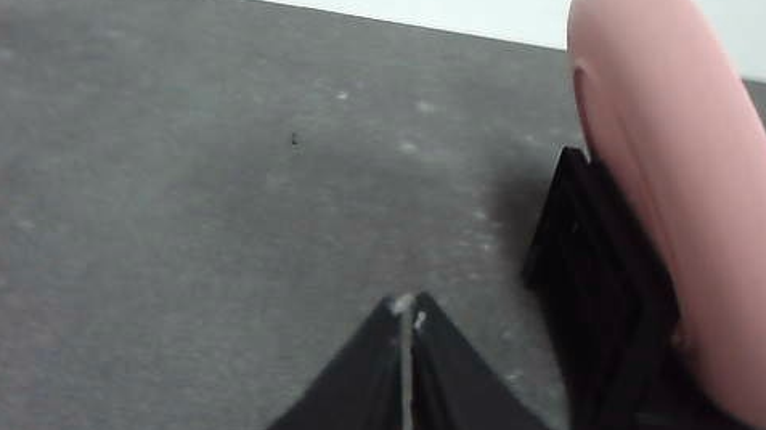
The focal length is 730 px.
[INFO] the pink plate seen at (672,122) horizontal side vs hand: Right
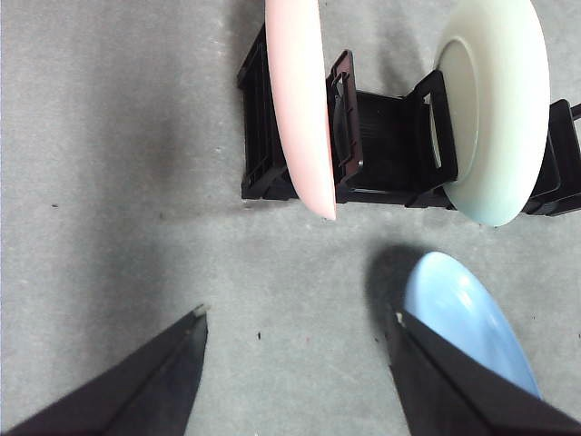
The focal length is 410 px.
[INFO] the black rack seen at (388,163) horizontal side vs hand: Right
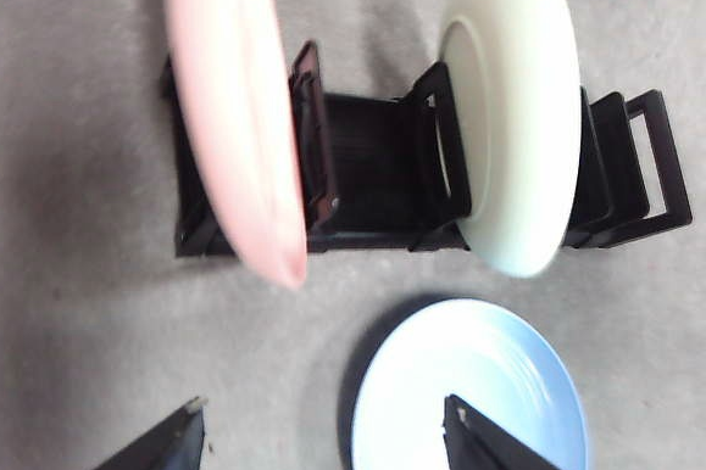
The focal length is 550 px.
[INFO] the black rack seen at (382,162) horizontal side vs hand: Right
